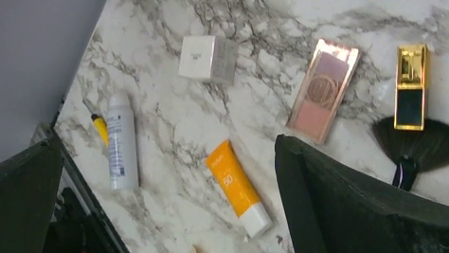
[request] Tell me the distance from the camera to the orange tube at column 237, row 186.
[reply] About 17.3 inches.
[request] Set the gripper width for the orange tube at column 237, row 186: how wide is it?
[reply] About 1.4 inches.
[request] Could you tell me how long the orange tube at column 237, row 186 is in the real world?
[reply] About 4.7 inches.
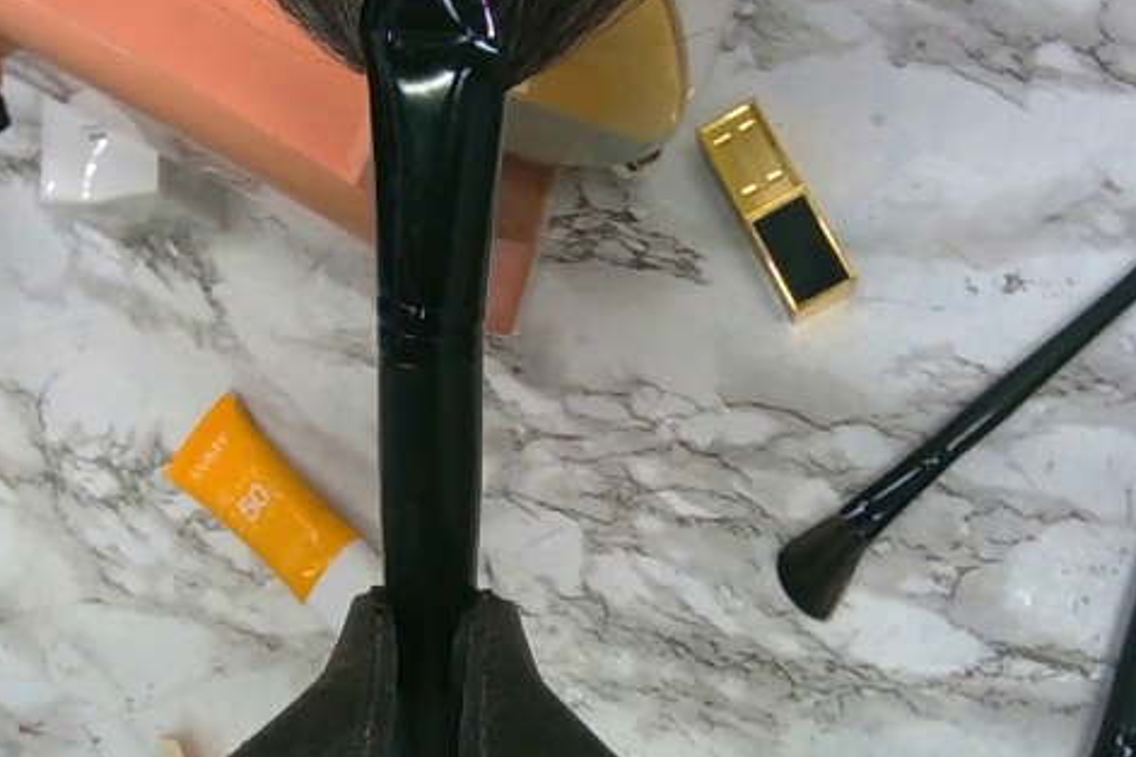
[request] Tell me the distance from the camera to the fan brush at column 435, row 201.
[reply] About 4.3 inches.
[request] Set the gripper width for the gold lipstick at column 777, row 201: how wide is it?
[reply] About 1.0 inches.
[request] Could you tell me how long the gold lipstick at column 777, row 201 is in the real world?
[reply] About 3.0 inches.
